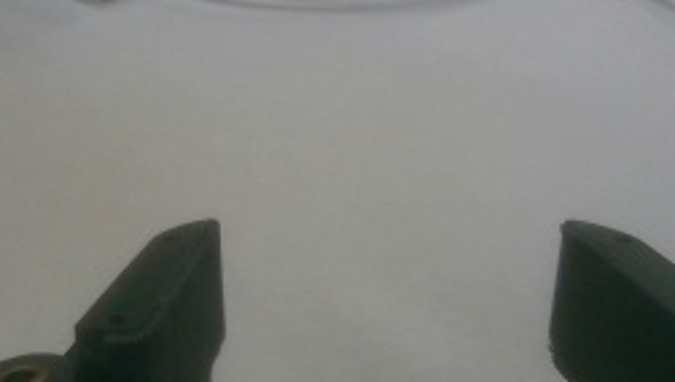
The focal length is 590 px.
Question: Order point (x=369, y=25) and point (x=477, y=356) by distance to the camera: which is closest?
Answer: Point (x=477, y=356).

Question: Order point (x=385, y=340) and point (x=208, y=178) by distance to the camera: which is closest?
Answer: Point (x=385, y=340).

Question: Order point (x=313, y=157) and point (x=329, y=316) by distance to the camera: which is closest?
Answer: Point (x=329, y=316).

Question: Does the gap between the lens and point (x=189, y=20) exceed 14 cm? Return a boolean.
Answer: True

